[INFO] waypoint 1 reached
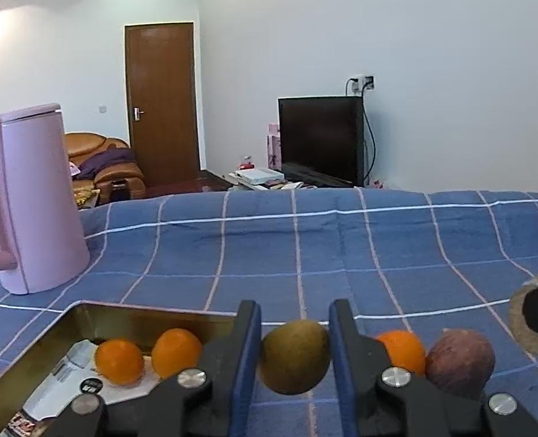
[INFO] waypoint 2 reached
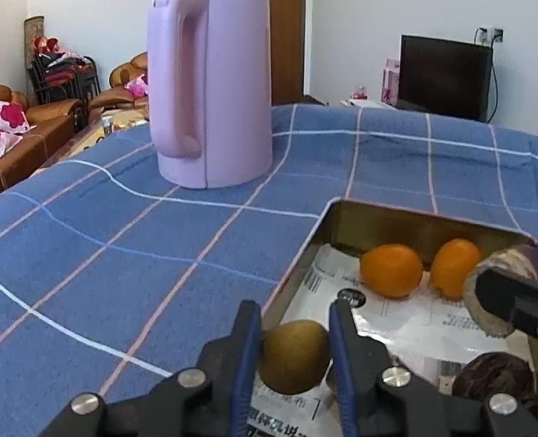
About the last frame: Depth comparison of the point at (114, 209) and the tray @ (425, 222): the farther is the point at (114, 209).
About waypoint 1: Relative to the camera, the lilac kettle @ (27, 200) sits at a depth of 13.0 in.
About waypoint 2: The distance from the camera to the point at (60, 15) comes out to 123.1 in.
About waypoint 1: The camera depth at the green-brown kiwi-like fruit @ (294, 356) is 4.3 in.
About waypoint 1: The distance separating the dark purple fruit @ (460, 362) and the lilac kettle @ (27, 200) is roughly 16.8 in.
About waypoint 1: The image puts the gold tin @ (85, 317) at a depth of 9.9 in.
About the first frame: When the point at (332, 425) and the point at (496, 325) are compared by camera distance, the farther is the point at (496, 325).
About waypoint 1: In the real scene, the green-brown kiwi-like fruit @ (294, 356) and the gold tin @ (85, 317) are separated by 8.5 in, point to point.
